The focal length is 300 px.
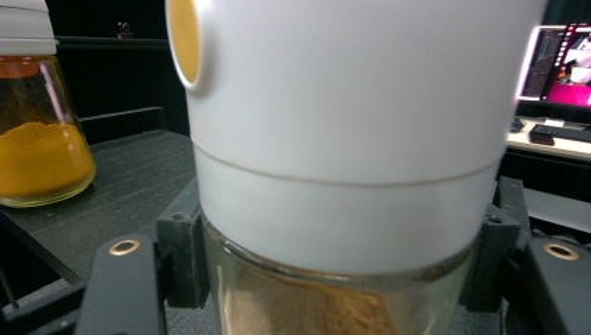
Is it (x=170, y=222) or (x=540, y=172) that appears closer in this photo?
(x=170, y=222)

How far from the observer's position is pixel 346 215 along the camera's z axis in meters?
0.05

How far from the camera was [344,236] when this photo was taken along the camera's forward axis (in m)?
0.05

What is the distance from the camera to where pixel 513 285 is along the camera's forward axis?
70mm

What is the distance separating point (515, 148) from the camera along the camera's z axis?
166.0 cm

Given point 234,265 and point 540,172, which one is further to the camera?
point 540,172

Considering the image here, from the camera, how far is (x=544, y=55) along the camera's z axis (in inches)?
77.43

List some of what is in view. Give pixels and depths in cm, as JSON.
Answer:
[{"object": "lit monitor", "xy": [558, 66], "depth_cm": 194.2}, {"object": "tall white lid", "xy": [349, 140], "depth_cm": 4.5}]

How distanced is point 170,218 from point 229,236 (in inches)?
0.81

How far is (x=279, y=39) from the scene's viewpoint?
42 millimetres

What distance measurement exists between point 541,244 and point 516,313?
1.6cm

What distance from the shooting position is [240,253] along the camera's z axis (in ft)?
0.20

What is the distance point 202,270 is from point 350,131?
55mm

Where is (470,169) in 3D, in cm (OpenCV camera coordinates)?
(3.0, 0.0, 5.2)

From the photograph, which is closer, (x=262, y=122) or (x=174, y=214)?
(x=262, y=122)

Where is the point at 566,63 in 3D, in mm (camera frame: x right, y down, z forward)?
(1726, -659, 1915)

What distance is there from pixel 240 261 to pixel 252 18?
45 mm

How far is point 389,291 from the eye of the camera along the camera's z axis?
5.8cm
